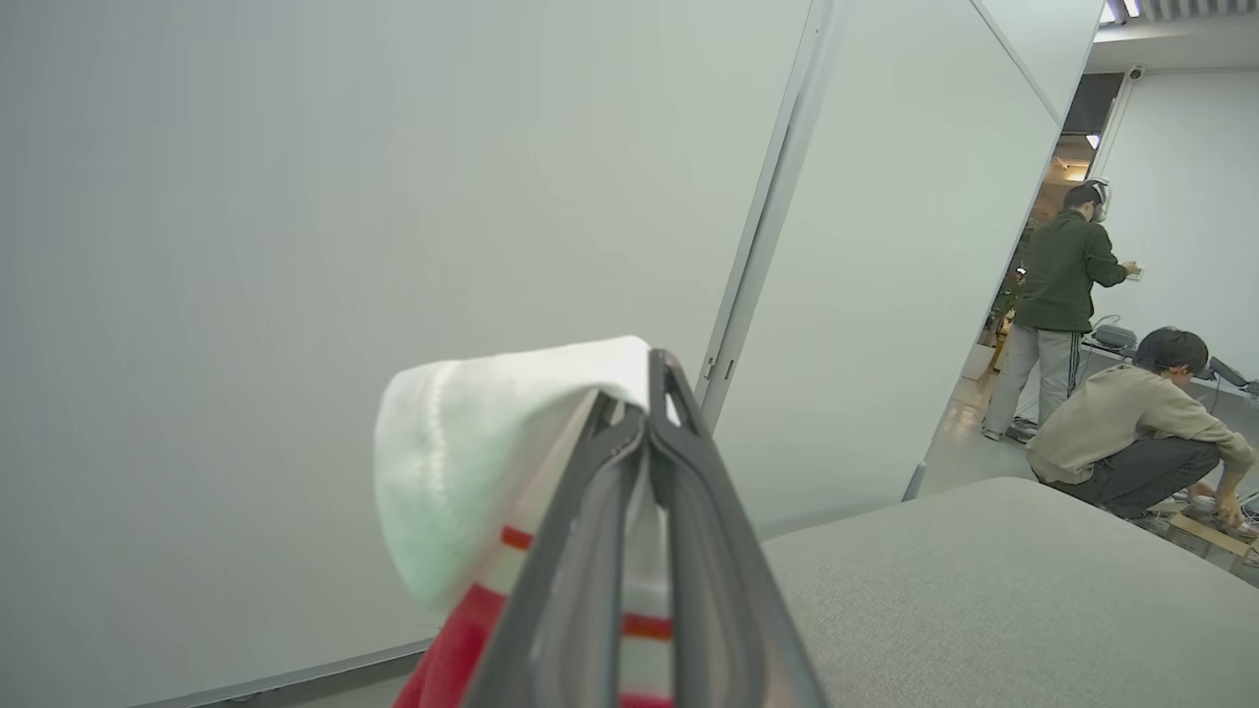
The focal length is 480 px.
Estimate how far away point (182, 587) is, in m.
0.440
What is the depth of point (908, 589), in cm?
51.6
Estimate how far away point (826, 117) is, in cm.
71.6
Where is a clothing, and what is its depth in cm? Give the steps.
Pixel: (1068, 259)
Opposite edges: (1064, 330), (1083, 217)
Apparent span = sqrt((1083 - 1064)**2 + (330 - 217)**2) = 115 px
Real span ~ 64.6 cm
Distance = focal length * real span / apparent span = 480 * 64.6 / 115 = 269.6 cm
